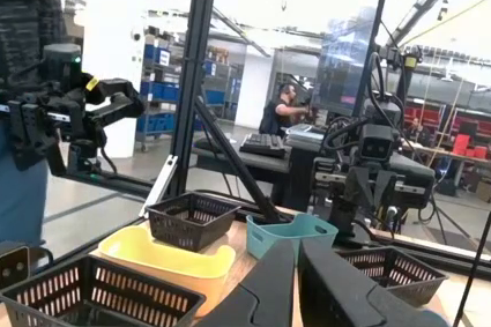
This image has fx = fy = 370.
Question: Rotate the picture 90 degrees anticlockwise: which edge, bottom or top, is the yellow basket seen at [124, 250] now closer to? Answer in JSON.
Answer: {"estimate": "bottom"}

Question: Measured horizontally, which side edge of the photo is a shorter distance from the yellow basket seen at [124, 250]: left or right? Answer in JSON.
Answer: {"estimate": "left"}

